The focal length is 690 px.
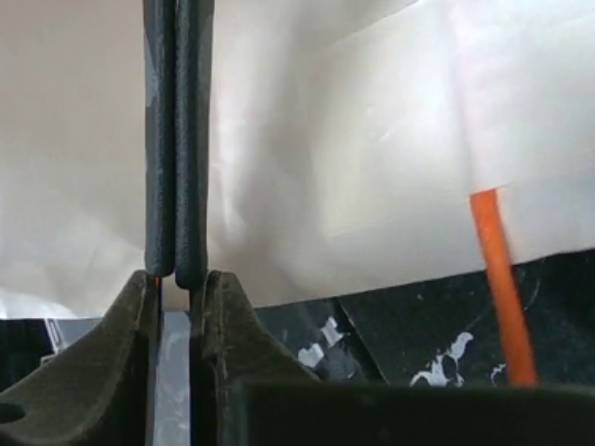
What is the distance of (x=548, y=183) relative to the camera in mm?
143

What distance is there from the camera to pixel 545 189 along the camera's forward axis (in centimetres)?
14.4

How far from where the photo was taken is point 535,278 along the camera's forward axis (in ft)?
0.528

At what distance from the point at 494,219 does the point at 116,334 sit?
87 millimetres

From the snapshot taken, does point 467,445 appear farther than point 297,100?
No

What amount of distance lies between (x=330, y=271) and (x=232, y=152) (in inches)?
1.60

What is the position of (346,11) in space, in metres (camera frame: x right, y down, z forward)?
(0.011, -0.052, 0.168)

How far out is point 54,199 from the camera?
0.588 feet

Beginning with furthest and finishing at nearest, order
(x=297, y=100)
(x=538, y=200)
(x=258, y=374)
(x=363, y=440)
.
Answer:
(x=297, y=100)
(x=538, y=200)
(x=258, y=374)
(x=363, y=440)

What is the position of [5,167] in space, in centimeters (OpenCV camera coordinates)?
(-8.0, -1.5, 17.8)

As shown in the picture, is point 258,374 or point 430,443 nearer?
point 430,443

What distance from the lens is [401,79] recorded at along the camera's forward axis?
0.160 m

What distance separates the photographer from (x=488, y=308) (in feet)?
0.577

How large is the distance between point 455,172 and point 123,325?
8.4cm

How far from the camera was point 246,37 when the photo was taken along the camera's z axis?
0.178 meters

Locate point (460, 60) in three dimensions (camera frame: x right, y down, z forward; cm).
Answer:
(3.4, -3.5, 14.9)

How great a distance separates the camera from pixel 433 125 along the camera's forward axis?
0.512 feet

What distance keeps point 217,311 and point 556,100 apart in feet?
0.255

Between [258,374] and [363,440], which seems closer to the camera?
[363,440]

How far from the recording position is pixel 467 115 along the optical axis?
0.150 m

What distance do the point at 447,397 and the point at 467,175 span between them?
12.3 centimetres

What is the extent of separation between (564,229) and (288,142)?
70 mm

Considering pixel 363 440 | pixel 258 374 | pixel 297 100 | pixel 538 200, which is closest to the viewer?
pixel 363 440
